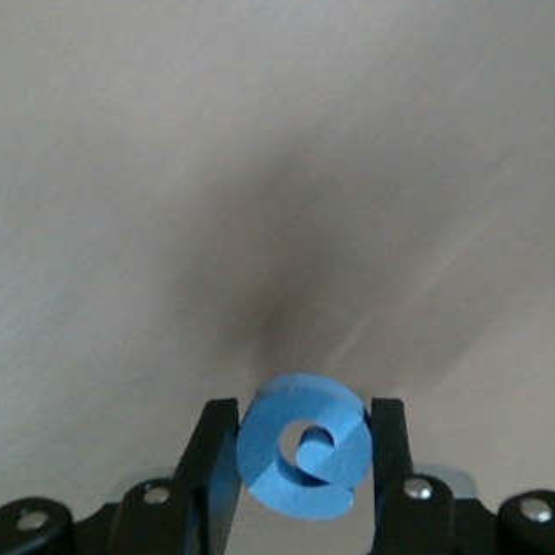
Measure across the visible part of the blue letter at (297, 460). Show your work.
Physical size ~ 3.1 cm
Opposite edges: (273, 510), (337, 382)
Size in the image = sqrt((337 - 273)**2 + (510 - 382)**2) = 143 px
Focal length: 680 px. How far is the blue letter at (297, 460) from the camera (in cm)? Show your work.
Depth = focal length * physical size / size in the image = 680 * 3.1 / 143 = 14.7 cm
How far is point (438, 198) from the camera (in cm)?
17.7
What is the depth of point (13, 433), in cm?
17.5
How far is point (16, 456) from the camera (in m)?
0.18
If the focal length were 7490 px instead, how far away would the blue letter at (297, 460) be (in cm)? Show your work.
Depth = focal length * physical size / size in the image = 7490 * 3.1 / 143 = 162.4 cm
